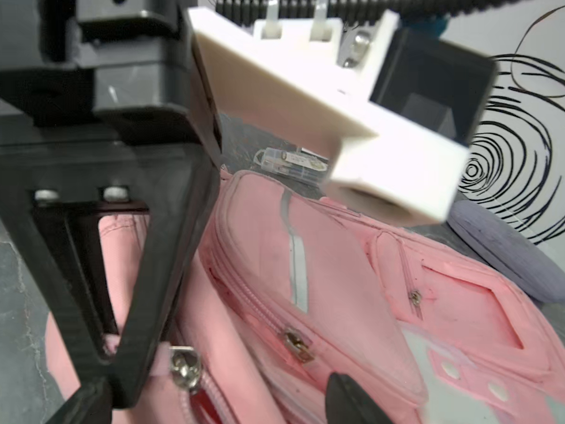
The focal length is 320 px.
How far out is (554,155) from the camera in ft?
1.87

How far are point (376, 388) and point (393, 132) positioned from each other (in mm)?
182

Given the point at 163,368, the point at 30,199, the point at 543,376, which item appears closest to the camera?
the point at 30,199

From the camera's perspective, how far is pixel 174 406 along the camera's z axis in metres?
0.10

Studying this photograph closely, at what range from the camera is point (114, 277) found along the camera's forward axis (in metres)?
0.12

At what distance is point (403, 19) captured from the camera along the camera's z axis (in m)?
0.10

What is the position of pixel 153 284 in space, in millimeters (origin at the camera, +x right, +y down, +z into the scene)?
(-38, 20, 86)

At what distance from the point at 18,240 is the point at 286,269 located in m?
0.18

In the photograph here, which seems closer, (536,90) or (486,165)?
(536,90)

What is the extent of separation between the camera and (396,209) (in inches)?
4.02

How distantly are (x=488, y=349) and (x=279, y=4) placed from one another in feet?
1.22

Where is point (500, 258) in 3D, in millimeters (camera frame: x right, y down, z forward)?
(280, 58, 492)

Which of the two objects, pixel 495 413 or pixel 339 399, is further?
pixel 495 413

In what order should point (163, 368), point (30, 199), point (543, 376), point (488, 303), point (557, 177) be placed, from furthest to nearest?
point (557, 177)
point (488, 303)
point (543, 376)
point (163, 368)
point (30, 199)

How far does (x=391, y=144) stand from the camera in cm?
9.2

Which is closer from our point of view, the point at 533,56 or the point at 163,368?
the point at 163,368

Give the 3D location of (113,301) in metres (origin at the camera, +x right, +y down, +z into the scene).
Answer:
(-0.066, 0.033, 0.112)

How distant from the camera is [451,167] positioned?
9.4 cm

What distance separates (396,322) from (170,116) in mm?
267

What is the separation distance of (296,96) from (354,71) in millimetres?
21

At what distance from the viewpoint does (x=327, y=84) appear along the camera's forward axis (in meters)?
0.09

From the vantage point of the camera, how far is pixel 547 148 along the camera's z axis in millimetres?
576

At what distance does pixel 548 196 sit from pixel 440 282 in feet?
0.98
